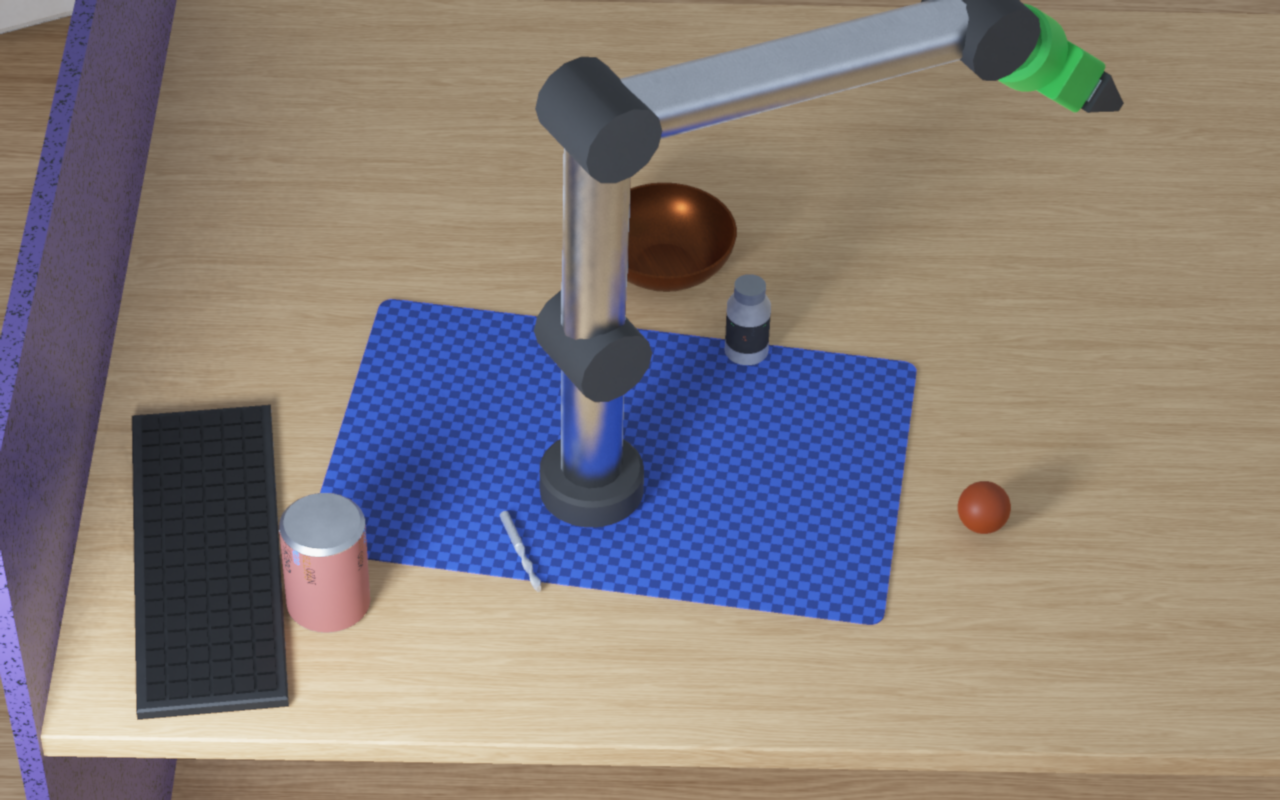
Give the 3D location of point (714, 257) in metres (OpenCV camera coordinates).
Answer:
(0.074, -0.141, 3.027)

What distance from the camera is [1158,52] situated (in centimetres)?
328.7

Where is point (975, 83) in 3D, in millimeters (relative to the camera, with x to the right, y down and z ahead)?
(357, -336, 3245)

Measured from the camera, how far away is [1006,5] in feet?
8.578

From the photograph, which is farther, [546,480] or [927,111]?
[927,111]

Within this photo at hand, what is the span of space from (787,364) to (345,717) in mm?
589

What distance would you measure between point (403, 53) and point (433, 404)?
53.1 cm

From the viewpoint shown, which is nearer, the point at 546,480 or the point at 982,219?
the point at 546,480

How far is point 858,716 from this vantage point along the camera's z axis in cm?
263.9

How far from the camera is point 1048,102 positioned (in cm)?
322.5

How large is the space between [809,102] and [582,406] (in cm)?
65.1

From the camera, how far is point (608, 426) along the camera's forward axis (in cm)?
272.1

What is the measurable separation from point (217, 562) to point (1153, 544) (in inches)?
33.40

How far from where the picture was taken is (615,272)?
8.502 ft

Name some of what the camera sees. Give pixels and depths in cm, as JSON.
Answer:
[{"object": "keyboard", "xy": [207, 564], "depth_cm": 273.1}, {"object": "bottle", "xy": [748, 321], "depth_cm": 289.5}]

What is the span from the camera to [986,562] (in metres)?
2.767

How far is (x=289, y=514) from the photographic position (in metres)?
2.645

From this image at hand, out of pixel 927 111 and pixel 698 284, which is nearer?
pixel 698 284
